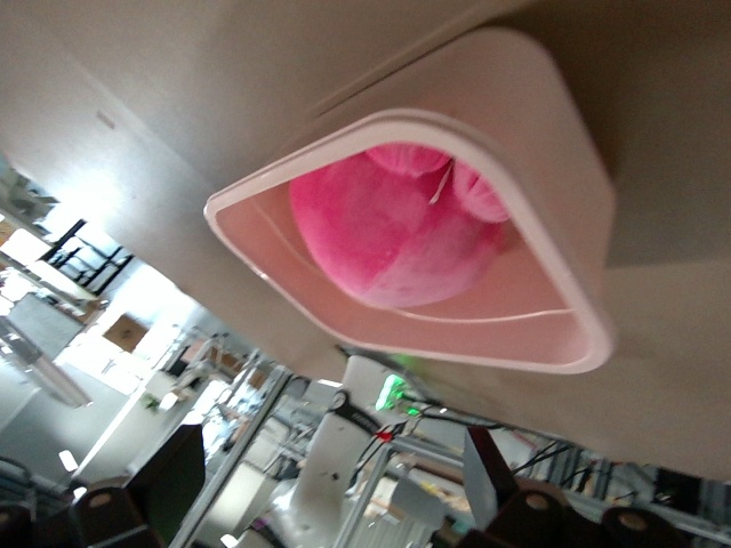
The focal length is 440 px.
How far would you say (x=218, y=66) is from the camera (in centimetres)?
46.4

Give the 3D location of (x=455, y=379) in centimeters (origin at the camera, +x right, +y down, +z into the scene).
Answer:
(16.8, 20.1, 85.7)

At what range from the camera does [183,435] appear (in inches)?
5.44

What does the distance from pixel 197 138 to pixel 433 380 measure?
2.088 feet

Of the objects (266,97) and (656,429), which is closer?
(266,97)

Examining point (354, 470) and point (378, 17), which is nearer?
point (378, 17)

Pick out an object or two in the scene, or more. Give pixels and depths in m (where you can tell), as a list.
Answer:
- tub (548, 343): 0.342 m
- toy (388, 240)

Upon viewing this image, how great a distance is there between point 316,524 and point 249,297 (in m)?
0.534

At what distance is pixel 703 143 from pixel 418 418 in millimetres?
843

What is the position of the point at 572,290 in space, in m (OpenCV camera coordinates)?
(0.113, 0.008, 0.242)

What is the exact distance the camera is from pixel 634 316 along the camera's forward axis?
1.488 ft

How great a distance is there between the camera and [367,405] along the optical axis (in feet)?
3.212

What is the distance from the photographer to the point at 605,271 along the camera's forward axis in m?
0.419

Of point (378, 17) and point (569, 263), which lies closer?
point (569, 263)

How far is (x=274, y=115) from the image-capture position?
48.2cm

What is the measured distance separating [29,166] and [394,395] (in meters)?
1.096

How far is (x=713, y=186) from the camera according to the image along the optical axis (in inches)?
12.00

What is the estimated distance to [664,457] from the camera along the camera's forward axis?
684 millimetres
